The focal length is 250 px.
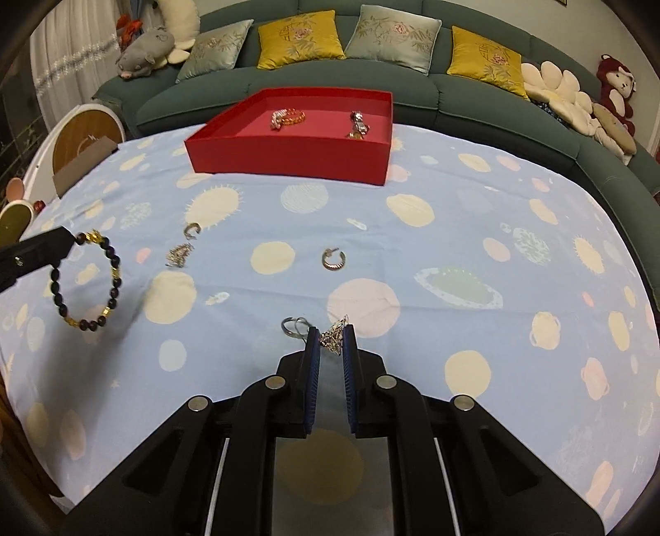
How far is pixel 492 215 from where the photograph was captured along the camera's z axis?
225mm

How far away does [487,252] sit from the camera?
0.194 meters

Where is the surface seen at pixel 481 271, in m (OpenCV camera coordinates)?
(0.124, 0.003, 0.182)

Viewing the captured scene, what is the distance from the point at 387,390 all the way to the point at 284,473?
88 millimetres

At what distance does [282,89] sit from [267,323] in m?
0.424

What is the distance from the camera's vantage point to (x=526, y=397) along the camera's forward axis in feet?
0.385

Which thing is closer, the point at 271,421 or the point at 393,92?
the point at 271,421

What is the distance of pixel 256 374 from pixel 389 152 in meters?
0.214

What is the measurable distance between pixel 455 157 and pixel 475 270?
20.1cm

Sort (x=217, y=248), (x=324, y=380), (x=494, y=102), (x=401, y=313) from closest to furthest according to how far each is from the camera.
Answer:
(x=324, y=380) → (x=401, y=313) → (x=217, y=248) → (x=494, y=102)

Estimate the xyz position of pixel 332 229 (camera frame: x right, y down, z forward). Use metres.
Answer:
(0.002, -0.032, 0.211)

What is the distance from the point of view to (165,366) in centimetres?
13.8

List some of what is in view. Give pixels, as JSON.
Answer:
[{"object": "dark bead bracelet", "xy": [87, 285]}, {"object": "sparkly earring", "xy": [335, 333]}]

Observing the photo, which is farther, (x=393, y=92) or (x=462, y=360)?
(x=393, y=92)

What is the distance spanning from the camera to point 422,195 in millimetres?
240

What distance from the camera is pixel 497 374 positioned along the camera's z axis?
131mm

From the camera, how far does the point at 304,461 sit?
0.107 metres

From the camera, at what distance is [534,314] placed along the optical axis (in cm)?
15.5
